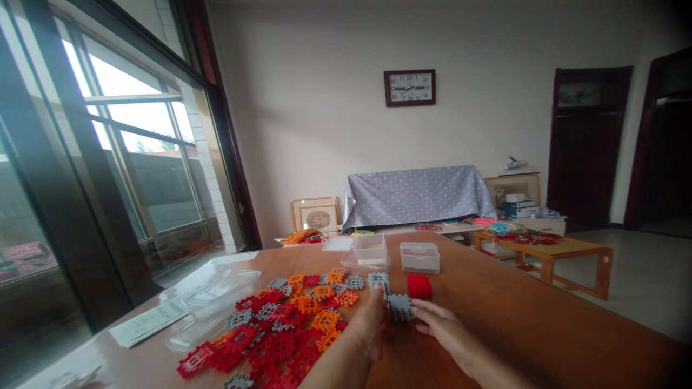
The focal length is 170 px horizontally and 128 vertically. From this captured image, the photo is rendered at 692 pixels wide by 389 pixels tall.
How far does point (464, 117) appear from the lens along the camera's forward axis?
6.112 ft

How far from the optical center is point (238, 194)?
1.556m

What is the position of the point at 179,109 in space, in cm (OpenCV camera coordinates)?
(-264.5, -188.6, 272.7)

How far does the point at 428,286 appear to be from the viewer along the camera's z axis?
452 mm

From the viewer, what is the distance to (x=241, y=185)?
1542 mm

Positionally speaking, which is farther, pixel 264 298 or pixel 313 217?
pixel 313 217

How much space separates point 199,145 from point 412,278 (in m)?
1.957

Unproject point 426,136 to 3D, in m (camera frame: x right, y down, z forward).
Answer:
(0.892, -0.948, 1.946)

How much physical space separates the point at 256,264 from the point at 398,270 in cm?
64.5

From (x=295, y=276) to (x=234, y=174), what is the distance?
1360mm

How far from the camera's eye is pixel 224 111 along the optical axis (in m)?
1.412

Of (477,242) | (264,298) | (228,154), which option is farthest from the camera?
(477,242)

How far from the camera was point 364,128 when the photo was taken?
6.086 feet

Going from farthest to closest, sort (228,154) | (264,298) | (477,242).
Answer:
(477,242)
(228,154)
(264,298)

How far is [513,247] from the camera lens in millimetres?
1332

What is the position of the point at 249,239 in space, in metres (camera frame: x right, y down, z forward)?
(-0.945, 0.516, 1.662)

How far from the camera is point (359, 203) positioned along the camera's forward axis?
1632 millimetres

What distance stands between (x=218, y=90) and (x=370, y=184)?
5.176 ft

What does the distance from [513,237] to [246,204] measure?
7.503 feet

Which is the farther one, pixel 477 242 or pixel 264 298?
pixel 477 242

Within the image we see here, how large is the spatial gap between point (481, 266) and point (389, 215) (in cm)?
112.1

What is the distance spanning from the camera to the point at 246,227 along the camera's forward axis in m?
1.614

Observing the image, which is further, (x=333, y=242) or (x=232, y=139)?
(x=232, y=139)
